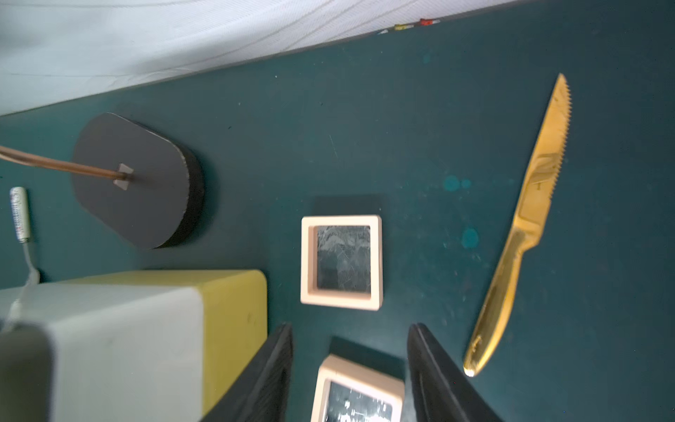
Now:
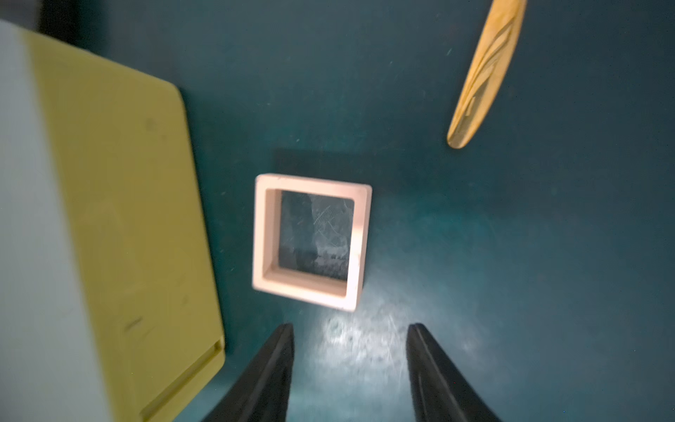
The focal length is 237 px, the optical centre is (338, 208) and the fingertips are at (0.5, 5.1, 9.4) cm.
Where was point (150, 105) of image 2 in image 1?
[246, 304]
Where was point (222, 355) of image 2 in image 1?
out of view
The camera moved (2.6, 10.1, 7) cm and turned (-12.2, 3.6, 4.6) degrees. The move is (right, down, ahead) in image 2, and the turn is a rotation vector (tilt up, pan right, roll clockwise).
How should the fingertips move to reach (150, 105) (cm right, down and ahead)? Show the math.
Match in image 1: (246, 304)
Lens distortion: small, but non-square pixels can throw off triangulation
Estimated depth ≈ 14.1 cm
Right of the camera ≈ -11.3 cm
Down from the camera ≈ -5.7 cm
Offset = (right, down, depth) − fingertips = (-11.3, -5.7, 14.1) − (0.5, 5.1, 9.4) = (-11.8, -10.8, 4.7) cm
Between the fingers? no
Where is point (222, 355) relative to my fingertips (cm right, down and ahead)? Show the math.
Match in image 1: out of view, so can't triangulate
Estimated depth ≈ 18.0 cm
Right of the camera ≈ -8.9 cm
Down from the camera ≈ 10.4 cm
Offset = (right, down, depth) − fingertips = (-8.9, 10.4, 18.0) − (0.5, 5.1, 9.4) = (-9.4, 5.3, 8.6) cm
Between the fingers? no
